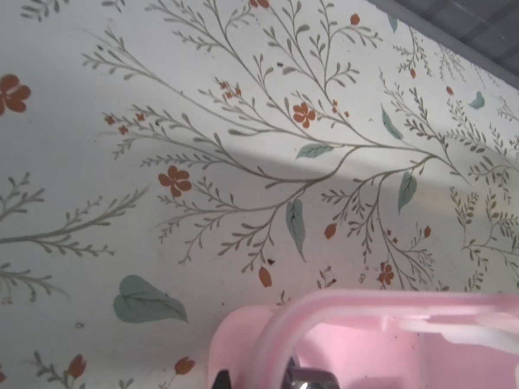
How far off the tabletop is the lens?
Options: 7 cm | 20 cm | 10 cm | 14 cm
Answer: 14 cm
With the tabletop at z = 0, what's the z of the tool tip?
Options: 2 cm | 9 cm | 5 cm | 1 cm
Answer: 5 cm
